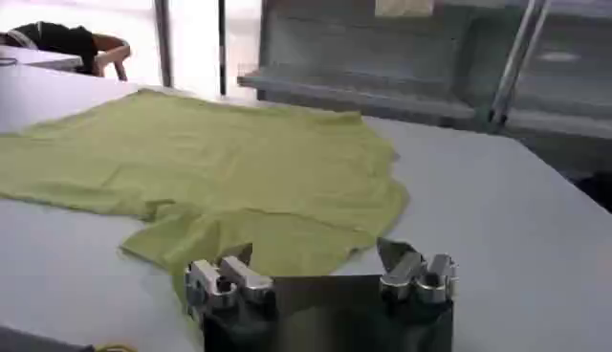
Distance of the spot at (208, 80) relative to the shirt @ (210, 163)?
1) 101.2 cm
2) 168.4 cm
Answer: 2
What's the distance to the shirt @ (210, 163) from the camera position?
1) 77.7 cm
2) 40.7 cm
3) 21.3 cm
4) 11.2 cm
Answer: 2
Verify: the spot at (216, 224) has smaller depth from the camera than the spot at (61, 115).
1) No
2) Yes
Answer: 2
Distance of the spot at (61, 115) relative to the spot at (117, 254)?
1) 40.0 cm
2) 413.8 cm
3) 189.9 cm
4) 87.2 cm
Answer: 1
how far between the spot at (216, 224) and the spot at (260, 64)
1) 144.0 cm
2) 79.4 cm
Answer: 1
In this picture, how far from the camera is the spot at (208, 80)?
1) 191.0 cm
2) 117.5 cm
3) 310.5 cm
4) 504.7 cm
Answer: 1
Camera distance of the spot at (260, 64)?
1) 72.7 cm
2) 33.8 cm
3) 156.5 cm
4) 336.8 cm
Answer: 3
